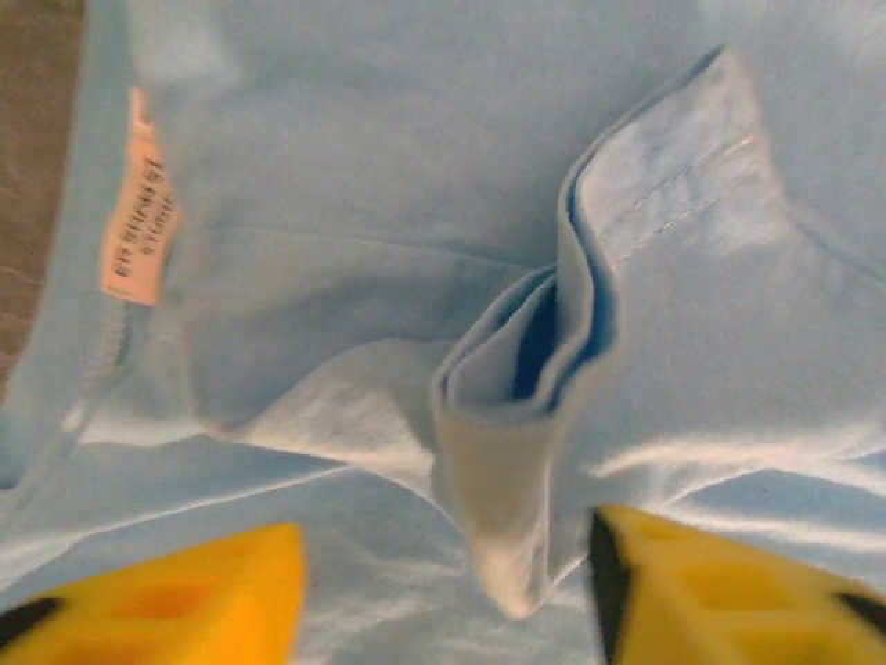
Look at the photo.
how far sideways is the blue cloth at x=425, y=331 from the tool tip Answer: Roughly 0.004 meters left.
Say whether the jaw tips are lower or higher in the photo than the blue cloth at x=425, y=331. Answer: The jaw tips are lower in the photo.
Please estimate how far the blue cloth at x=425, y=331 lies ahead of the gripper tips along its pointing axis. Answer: Around 0.034 meters to go.
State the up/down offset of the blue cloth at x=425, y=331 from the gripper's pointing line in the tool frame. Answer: Go 0.022 meters up.
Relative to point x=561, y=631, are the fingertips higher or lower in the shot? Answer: In the shot, the fingertips appear higher than point x=561, y=631.
